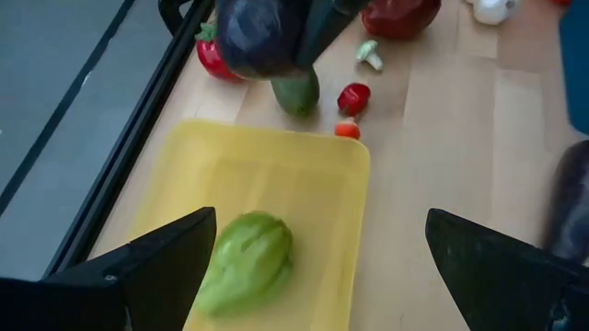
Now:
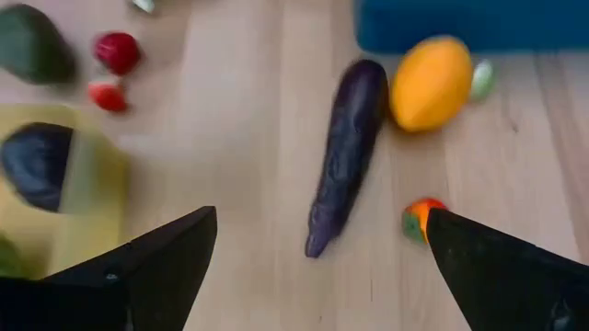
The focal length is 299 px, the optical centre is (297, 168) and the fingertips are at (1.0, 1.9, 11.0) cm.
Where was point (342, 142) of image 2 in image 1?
[577, 209]
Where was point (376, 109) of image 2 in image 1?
out of view
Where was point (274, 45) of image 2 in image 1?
[487, 111]
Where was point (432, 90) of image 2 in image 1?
out of view
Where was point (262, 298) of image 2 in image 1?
out of view
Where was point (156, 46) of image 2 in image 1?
[379, 96]
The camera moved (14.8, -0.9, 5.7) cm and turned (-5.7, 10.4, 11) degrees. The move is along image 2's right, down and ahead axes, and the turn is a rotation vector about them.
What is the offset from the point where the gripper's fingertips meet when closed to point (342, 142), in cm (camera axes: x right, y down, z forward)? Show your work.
In image 1: (577, 209)
Lens distortion: small
Without the rotation = (577, 209) rotated by (5.7, -10.4, -11) degrees = (489, 134)
Disparity in x = 489 - 342 = 147 px
Pixels from centre = 489 - 297 = 192 px
Depth = (focal length · move right - pixels from centre · move ahead) / disparity = (299 · 14.8 - 192 · 5.7) / 147 = (4425.2 - 1094.4) / 147 = 3330.8 / 147 = 22.7 cm
Right of the camera = (x - centre x) · depth / focal length = (342 - 297) · 22.7 / 299 = 3.4 cm
Down from the camera = (y - centre y) · depth / focal length = (142 - 168) · 22.7 / 299 = -2.0 cm
From the fingertips = (right, down, depth) - fingertips = (3.4, -2.0, 22.7) - (1.0, 1.9, 11.0) = (2.4, -3.9, 11.7) cm
Between the fingers? no
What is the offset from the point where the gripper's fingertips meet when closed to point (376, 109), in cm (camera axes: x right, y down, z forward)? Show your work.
In image 1: out of view, so can't triangulate
Estimated depth ≈ 22.3 cm
Right of the camera = (x - centre x) · depth / focal length = (376 - 297) · 22.3 / 299 = 5.9 cm
Down from the camera = (y - centre y) · depth / focal length = (109 - 168) · 22.3 / 299 = -4.4 cm
From the fingertips = (right, down, depth) - fingertips = (5.9, -4.4, 22.3) - (1.0, 1.9, 11.0) = (4.9, -6.3, 11.3) cm
Between the fingers? no
